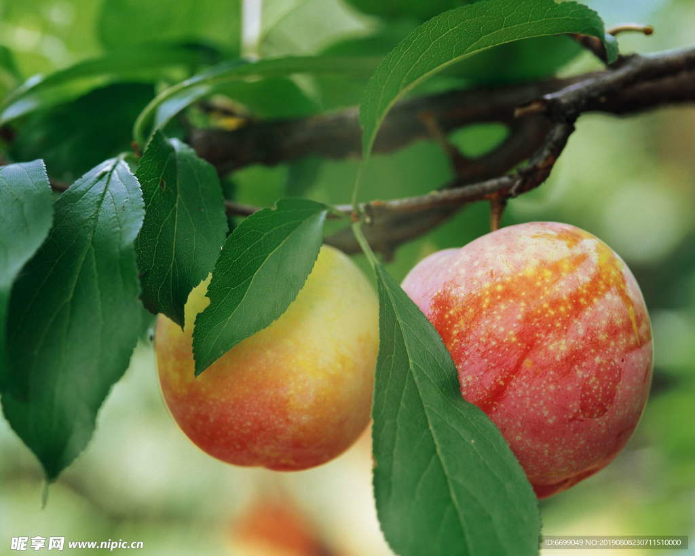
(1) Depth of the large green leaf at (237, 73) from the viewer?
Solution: 229 mm
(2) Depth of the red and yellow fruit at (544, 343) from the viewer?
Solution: 181 mm
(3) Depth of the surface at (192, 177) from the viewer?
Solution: 191 mm
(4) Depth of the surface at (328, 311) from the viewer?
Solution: 198 mm
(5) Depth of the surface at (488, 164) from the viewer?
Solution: 262 mm
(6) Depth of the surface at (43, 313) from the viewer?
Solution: 166 mm
